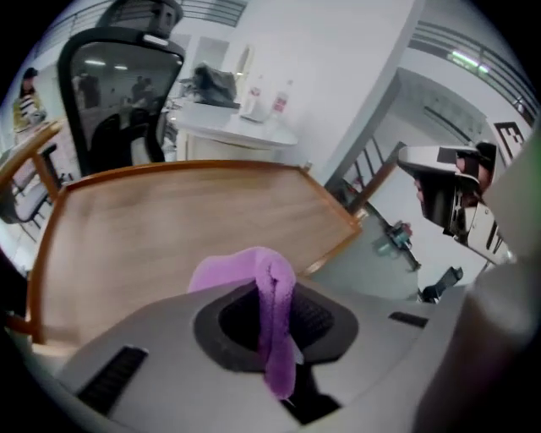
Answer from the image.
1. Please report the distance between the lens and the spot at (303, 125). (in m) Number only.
0.558
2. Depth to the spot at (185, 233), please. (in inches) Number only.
5.9
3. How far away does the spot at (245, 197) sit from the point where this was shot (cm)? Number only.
23.4
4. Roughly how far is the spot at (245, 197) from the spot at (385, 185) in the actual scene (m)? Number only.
2.994
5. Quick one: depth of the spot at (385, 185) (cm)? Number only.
200.6
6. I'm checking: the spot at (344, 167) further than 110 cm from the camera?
No
